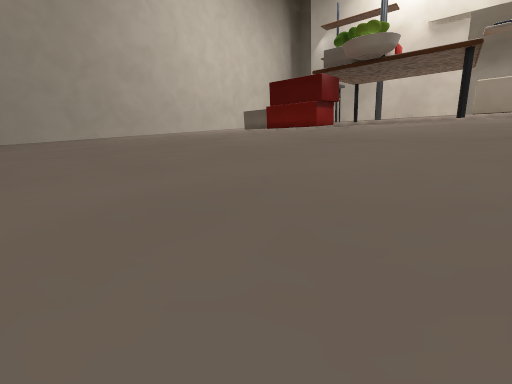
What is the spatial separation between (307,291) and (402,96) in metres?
7.165

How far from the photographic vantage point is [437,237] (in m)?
0.089

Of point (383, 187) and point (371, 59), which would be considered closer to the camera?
point (383, 187)

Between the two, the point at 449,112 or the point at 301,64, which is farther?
the point at 301,64

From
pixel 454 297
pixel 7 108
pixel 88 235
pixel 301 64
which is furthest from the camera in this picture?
pixel 301 64

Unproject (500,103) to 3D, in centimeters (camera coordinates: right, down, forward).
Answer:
(394.6, -142.8, 409.2)

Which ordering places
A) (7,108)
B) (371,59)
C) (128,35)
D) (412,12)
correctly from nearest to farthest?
(371,59) < (7,108) < (128,35) < (412,12)

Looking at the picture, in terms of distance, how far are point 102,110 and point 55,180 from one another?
14.064 ft

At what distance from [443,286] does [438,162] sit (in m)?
0.208

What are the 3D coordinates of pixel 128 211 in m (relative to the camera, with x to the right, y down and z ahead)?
(-0.071, 0.011, 0.141)

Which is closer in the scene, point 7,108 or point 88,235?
point 88,235

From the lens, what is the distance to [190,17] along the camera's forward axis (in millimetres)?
4805

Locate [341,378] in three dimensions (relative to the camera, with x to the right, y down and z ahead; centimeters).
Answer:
(1.4, 3.1, 4.3)

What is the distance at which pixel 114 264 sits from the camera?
0.084 m

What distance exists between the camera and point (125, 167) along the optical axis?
0.325 metres

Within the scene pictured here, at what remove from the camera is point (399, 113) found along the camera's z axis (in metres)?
6.057

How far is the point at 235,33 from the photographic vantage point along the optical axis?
5.766 meters

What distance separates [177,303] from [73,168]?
0.371 m

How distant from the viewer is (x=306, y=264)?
77mm

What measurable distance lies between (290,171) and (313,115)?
2.215 meters

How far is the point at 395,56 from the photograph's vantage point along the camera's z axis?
7.649 feet

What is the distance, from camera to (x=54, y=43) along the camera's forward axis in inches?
128.94

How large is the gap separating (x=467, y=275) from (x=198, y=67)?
572.9cm
